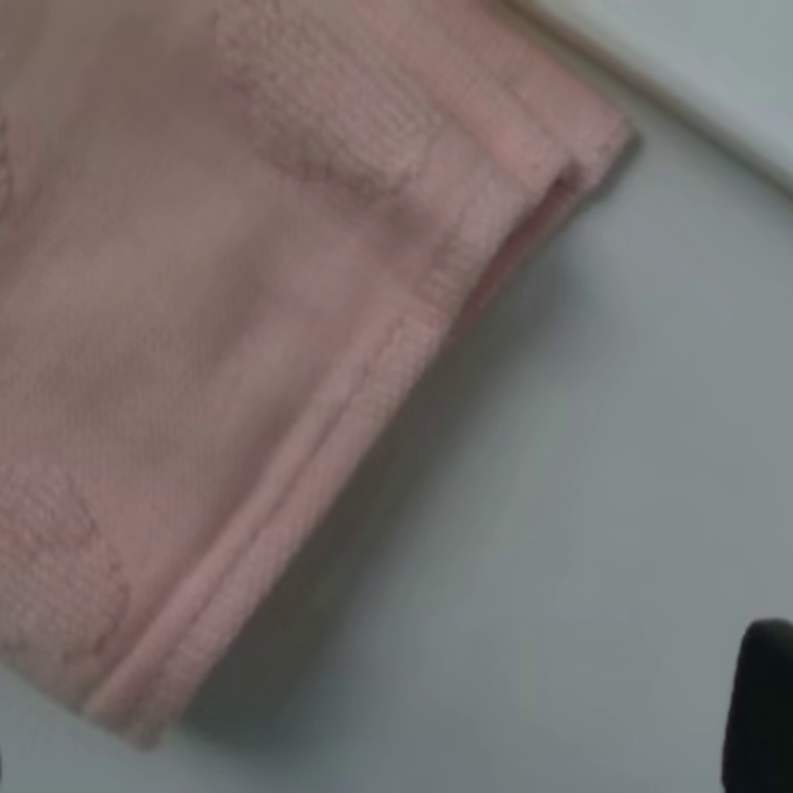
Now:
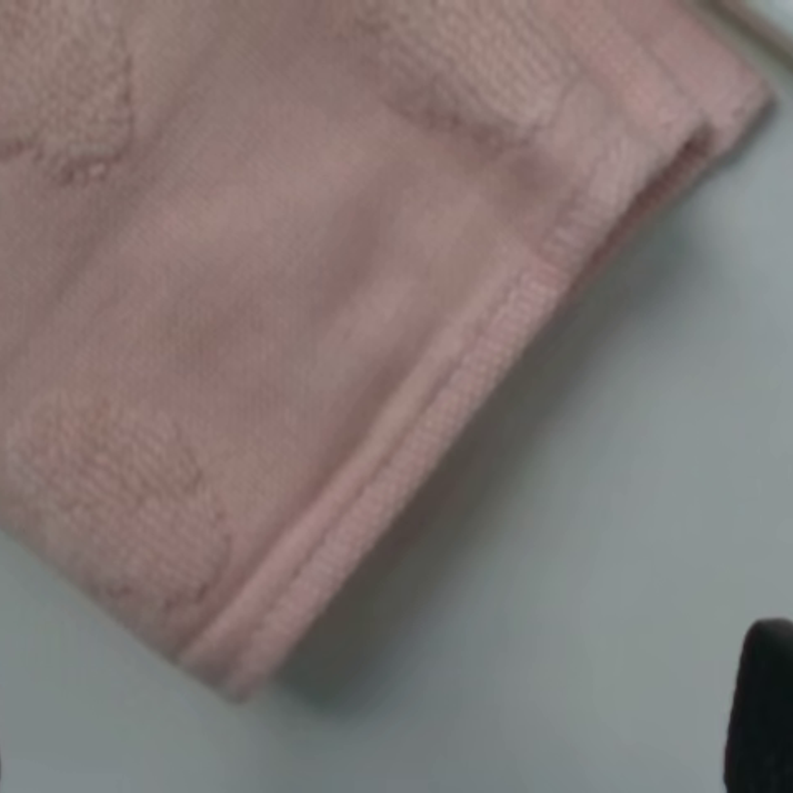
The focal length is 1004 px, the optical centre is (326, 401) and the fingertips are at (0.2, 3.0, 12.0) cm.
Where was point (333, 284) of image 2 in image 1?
[219, 333]
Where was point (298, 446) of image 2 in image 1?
[191, 494]
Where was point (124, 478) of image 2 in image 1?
[17, 533]
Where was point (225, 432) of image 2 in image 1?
[118, 482]
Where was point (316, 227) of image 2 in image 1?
[200, 278]
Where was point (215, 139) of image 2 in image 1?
[95, 196]
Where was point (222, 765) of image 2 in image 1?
out of view
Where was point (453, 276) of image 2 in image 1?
[337, 321]
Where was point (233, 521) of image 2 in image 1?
[129, 571]
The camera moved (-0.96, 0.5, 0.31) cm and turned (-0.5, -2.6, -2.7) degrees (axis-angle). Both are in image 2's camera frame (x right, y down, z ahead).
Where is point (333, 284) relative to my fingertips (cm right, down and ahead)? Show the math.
In image 1: (219, 333)
Lens distortion: small
With the camera's turn undone = (219, 333) rotated by (0.5, 2.6, 2.7) degrees = (268, 321)
Shift in x = 268 - 333 = -65 px
Pixels from centre = 268 - 326 = -58 px
Depth = (focal length * move right - pixels from centre * move ahead) / shift = (1004 * (-0.96) - (-58) * 0.31) / (-65) = (-963.84 - (-17.98)) / (-65) = -945.86 / (-65) = 14.6 cm
Right of the camera = (x - centre x) * depth / focal length = (333 - 326) * 14.6 / 1004 = 0.1 cm
Down from the camera = (y - centre y) * depth / focal length = (284 - 401) * 14.6 / 1004 = -1.7 cm
Offset = (right, down, depth) - fingertips = (0.1, -1.7, 14.6) - (0.2, 3.0, 12.0) = (-0.1, -4.7, 2.6) cm
Is that point where the fingertips would close? no
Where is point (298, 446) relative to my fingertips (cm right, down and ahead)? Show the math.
In image 1: (191, 494)
Lens distortion: small
With the camera's turn undone = (191, 494) rotated by (0.5, 2.6, 2.7) degrees = (233, 479)
Shift in x = 233 - 298 = -65 px
Pixels from centre = 233 - 326 = -93 px
Depth = (focal length * move right - pixels from centre * move ahead) / shift = (1004 * (-0.96) - (-93) * 0.31) / (-65) = (-963.84 - (-28.83)) / (-65) = -935.01 / (-65) = 14.4 cm
Right of the camera = (x - centre x) * depth / focal length = (298 - 326) * 14.4 / 1004 = -0.4 cm
Down from the camera = (y - centre y) * depth / focal length = (446 - 401) * 14.4 / 1004 = 0.6 cm
Offset = (right, down, depth) - fingertips = (-0.4, 0.6, 14.4) - (0.2, 3.0, 12.0) = (-0.6, -2.4, 2.4) cm
Is that point where the fingertips would close? no
